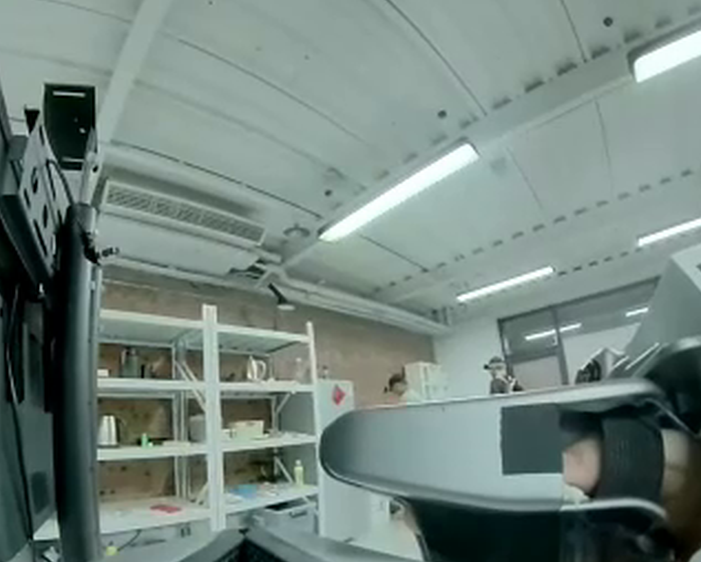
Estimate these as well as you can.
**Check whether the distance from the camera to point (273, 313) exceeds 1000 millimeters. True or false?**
true

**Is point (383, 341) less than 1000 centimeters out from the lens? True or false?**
true

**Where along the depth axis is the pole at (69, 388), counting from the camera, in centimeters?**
~31.0 centimeters

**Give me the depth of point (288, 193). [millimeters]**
~2674 millimeters

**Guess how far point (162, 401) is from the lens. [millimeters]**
~2190 millimeters

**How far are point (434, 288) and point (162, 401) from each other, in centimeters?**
~379.9 centimeters

